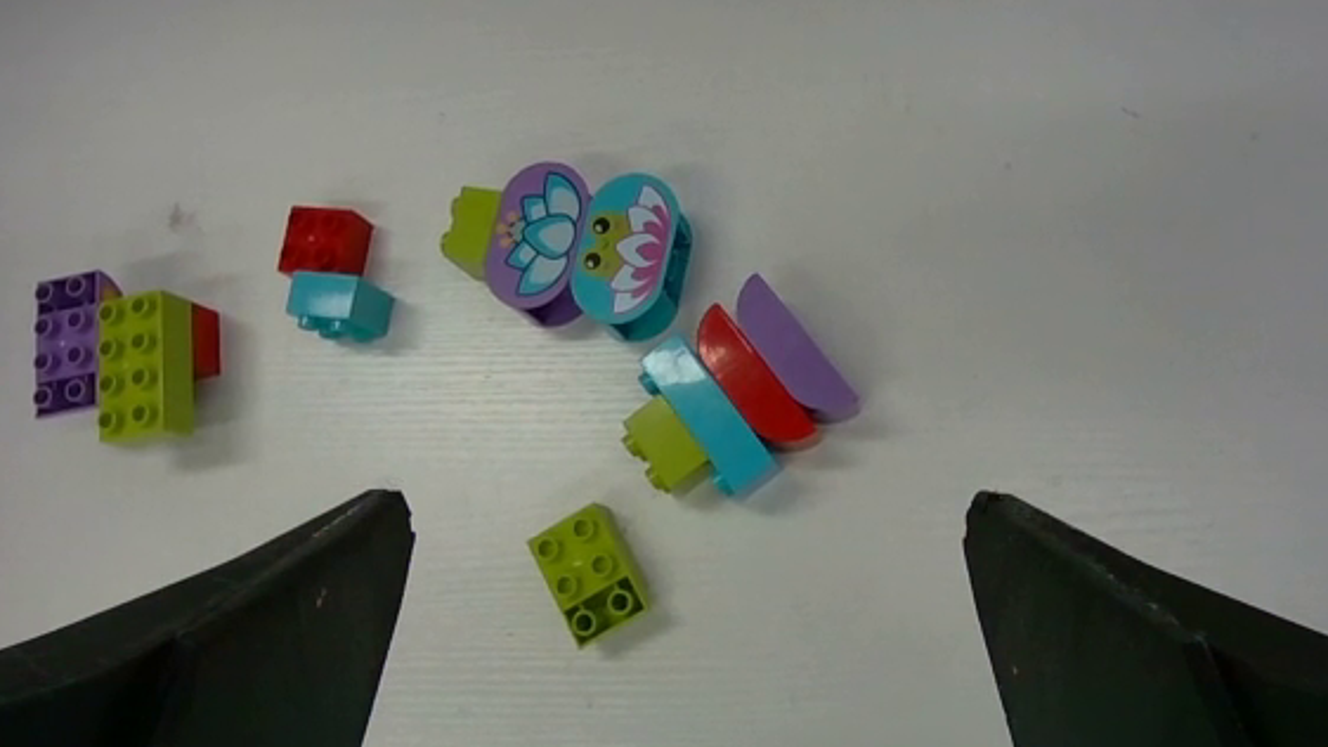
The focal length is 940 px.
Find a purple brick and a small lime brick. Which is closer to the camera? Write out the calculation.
Purple brick: pixel (83, 289), depth: about 40.4 cm
Small lime brick: pixel (591, 575), depth: about 35.7 cm
Compare the depths: 35.7 < 40.4
Closer: small lime brick
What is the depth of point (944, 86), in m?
0.389
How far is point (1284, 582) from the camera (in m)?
0.327
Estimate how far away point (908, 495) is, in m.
0.358
